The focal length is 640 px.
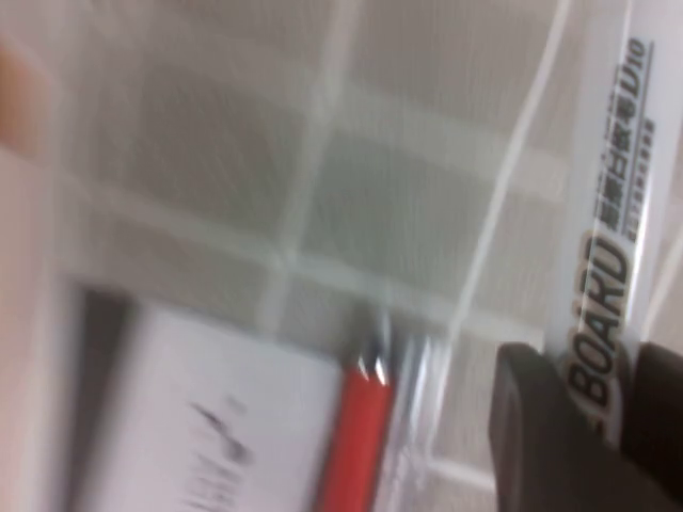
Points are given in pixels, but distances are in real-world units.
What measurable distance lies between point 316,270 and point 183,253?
0.124ft

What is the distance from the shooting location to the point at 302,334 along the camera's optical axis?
0.185m

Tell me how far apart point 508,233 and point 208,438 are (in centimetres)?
10.3

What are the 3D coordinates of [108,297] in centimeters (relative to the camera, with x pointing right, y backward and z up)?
(-6.3, -18.2, -1.0)

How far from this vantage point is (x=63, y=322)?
0.183 meters

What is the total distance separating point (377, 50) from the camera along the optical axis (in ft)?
0.565

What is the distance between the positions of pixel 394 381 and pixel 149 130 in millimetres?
97

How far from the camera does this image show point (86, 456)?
18.6 centimetres

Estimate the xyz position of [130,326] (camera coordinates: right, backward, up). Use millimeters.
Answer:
(-57, -183, -18)

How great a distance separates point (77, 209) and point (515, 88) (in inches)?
4.88

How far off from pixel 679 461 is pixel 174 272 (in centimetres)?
13.3

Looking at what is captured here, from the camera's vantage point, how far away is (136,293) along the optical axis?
0.600 ft

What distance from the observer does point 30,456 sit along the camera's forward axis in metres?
0.185

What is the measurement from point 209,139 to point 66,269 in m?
0.054

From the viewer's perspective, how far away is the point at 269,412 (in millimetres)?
186

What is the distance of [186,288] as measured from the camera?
18.3 centimetres

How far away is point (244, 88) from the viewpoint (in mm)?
174

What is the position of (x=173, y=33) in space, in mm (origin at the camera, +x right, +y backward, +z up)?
(-42, -171, 60)
